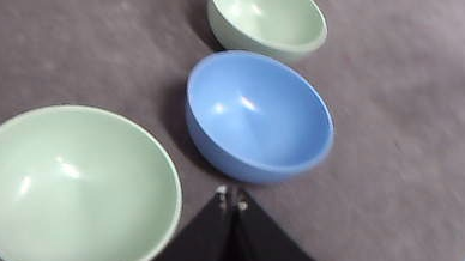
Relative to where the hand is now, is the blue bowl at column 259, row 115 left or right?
Right.

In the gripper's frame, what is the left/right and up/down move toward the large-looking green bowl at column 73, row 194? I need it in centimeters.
Move 11.8 cm to the left and 14.1 cm down.

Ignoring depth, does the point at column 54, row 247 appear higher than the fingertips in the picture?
No.

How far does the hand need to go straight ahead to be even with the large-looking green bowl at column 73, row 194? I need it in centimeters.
Roughly 24.3 cm.

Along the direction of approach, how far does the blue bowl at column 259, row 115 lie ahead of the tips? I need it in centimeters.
38.5 cm or so.

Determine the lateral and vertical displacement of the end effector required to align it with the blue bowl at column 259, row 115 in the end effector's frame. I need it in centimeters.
Aligning the claw with the blue bowl at column 259, row 115 in the end effector's frame takes 2.8 cm to the right and 13.5 cm down.

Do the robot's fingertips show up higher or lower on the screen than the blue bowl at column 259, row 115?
The robot's fingertips are lower in the image.

